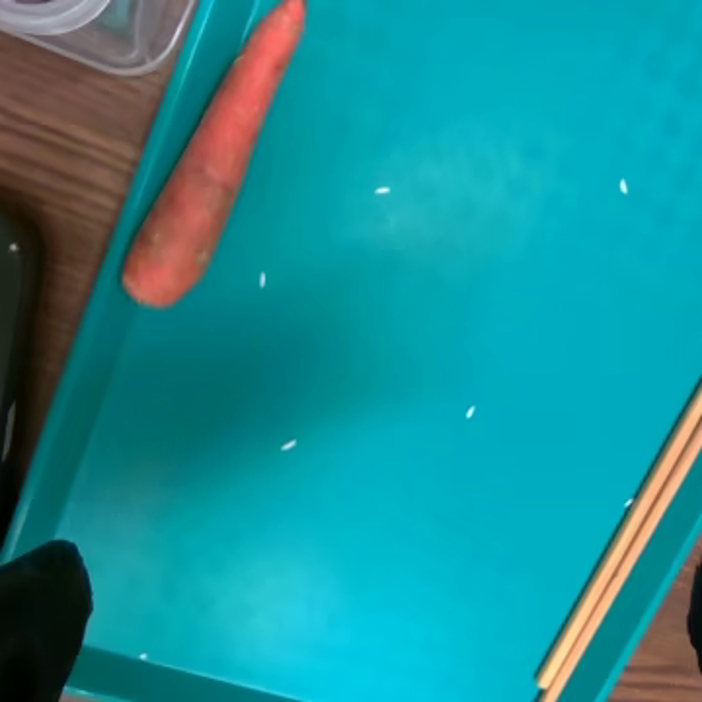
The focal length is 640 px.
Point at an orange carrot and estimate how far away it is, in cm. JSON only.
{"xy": [176, 244], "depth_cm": 23.4}
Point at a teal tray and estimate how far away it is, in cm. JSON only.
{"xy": [357, 566], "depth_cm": 30.6}
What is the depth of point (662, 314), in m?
0.299
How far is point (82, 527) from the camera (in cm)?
28.0
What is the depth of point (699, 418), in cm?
31.5
